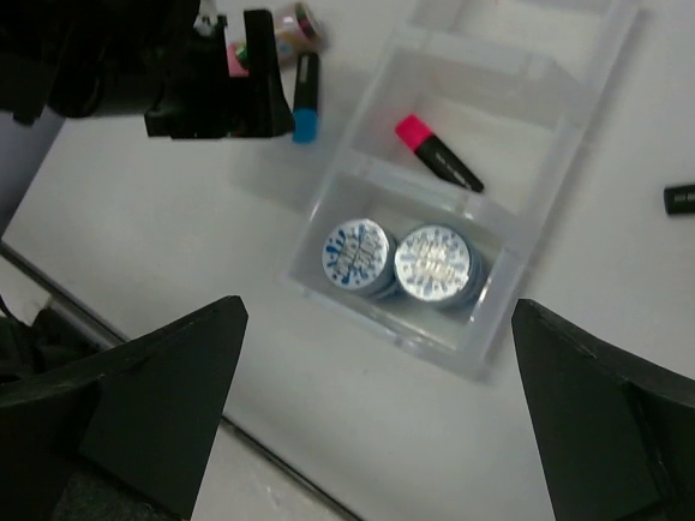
**Could you estimate how far the matching pink-capped black marker is from the fingertips of the gripper? A rough figure will do.**
0.33 meters

